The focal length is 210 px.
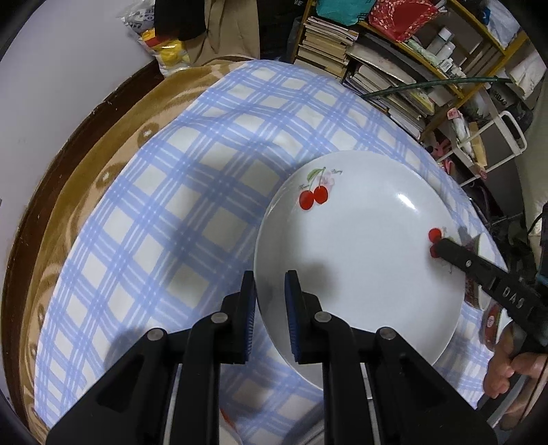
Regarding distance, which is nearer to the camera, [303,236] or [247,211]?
[303,236]

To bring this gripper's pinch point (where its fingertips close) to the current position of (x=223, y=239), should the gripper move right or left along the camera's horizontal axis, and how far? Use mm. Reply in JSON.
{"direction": "left", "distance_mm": 39}

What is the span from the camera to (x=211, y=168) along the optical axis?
19.1 cm

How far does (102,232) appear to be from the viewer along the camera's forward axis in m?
0.164

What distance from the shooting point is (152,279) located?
0.157 meters

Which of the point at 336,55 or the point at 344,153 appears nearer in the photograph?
the point at 344,153

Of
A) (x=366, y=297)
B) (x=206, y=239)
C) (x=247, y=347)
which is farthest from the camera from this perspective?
(x=206, y=239)

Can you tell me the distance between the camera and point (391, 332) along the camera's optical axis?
0.064 metres

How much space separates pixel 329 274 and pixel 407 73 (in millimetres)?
898

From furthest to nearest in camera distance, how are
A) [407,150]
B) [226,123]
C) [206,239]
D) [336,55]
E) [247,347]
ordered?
[336,55], [407,150], [226,123], [206,239], [247,347]

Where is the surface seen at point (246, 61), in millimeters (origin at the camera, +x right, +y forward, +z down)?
(-39, 266, -259)

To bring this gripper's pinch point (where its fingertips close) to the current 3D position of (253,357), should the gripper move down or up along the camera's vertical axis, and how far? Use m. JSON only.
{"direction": "down", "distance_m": 0.077}

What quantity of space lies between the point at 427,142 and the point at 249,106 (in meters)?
0.965

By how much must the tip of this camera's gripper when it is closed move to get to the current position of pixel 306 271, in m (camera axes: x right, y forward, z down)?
(0.025, 0.013, -0.001)

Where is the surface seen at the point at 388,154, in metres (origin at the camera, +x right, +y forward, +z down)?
(0.151, 0.233, -0.088)

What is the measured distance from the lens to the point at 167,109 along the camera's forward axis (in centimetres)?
22.6

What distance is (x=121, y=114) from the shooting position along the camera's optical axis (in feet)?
2.273

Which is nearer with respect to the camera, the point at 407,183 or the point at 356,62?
the point at 407,183

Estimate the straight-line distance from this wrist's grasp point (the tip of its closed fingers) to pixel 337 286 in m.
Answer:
0.053

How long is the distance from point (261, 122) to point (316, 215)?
4.96 inches

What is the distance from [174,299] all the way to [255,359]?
8.5 cm

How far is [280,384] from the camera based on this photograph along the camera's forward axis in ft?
0.481

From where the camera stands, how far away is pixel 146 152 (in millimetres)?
194

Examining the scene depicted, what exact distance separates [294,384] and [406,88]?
85.9 cm

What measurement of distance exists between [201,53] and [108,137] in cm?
63.2

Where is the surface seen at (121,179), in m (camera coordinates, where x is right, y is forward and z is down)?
(-0.160, 0.182, -0.047)

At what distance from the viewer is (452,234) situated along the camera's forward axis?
0.463 ft
